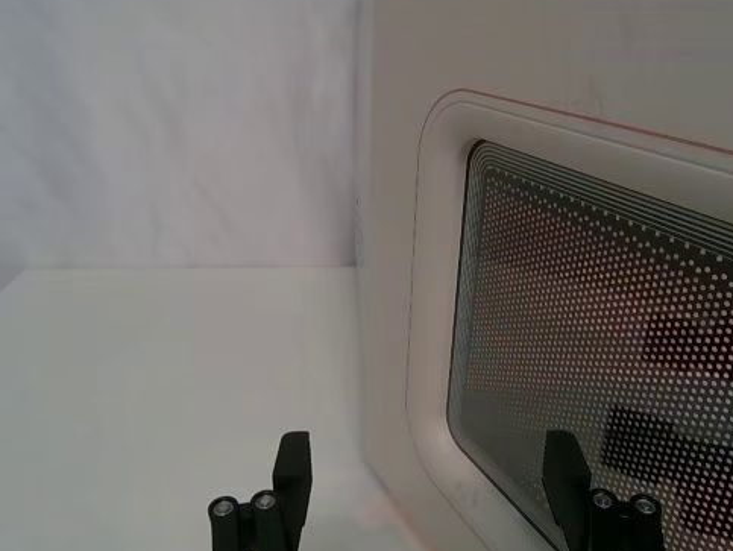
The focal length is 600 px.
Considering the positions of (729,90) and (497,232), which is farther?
(497,232)

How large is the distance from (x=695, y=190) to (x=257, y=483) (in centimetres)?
27.4

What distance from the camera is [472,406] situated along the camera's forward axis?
241mm

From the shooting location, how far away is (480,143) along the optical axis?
0.204 metres

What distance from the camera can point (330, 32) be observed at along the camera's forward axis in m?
0.488

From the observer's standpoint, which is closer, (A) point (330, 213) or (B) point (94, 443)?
(B) point (94, 443)

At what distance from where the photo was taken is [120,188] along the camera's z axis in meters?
0.538

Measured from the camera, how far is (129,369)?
41.9cm

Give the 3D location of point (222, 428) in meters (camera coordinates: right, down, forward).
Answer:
(-0.086, 0.092, 0.370)

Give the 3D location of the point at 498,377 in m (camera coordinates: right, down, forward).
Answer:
(0.049, 0.037, 0.222)

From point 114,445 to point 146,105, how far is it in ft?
0.944

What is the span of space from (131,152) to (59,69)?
0.084m

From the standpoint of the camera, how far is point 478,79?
18.8 centimetres

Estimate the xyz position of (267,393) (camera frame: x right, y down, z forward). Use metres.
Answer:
(-0.064, 0.077, 0.400)

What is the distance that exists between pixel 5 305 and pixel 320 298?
0.824 ft

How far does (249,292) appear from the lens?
520mm

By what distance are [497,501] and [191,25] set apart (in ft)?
1.394

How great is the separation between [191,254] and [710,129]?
505mm

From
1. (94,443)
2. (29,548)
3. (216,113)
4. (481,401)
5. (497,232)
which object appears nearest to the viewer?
(497,232)

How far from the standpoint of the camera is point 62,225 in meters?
0.547

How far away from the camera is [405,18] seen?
215mm

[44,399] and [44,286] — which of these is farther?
[44,286]

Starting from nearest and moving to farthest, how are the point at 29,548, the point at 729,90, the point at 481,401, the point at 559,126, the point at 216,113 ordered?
the point at 729,90
the point at 559,126
the point at 481,401
the point at 29,548
the point at 216,113
